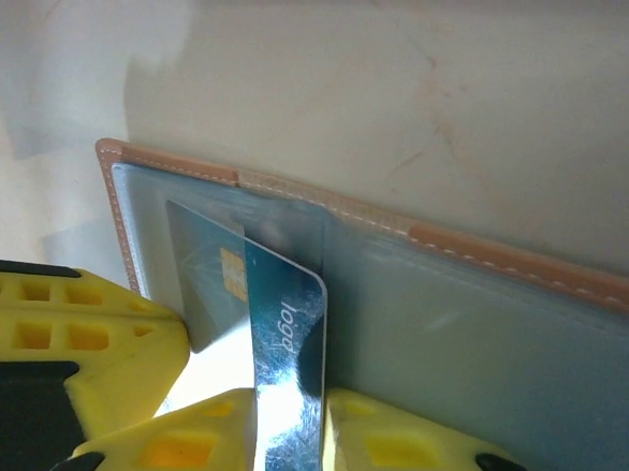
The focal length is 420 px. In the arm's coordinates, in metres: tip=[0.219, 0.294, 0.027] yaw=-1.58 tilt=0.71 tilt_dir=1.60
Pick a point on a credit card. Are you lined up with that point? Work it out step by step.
Credit card: pixel (286, 322)
Where the gripper would land if lowered vertically: (293, 404)
Error right in the image: about -0.003 m
Error up in the image: about 0.021 m
Image right, in the arm's axes = (cos(yaw), sin(yaw)) = (cos(-1.58), sin(-1.58)) = (-0.009, -1.000)
Image up, in the arm's axes = (-sin(yaw), cos(yaw)) = (1.000, -0.009)
Move = error right * image right + error up * image up = -0.003 * (-0.009, -1.000) + 0.021 * (1.000, -0.009) = (0.021, 0.003) m
Target = tip + move = (0.219, 0.294) + (0.021, 0.003) = (0.240, 0.297) m
Length of the move = sqrt(0.021^2 + 0.003^2) = 0.021 m
Lined up (within 0.02 m)? 0.021 >= 0.02, so no
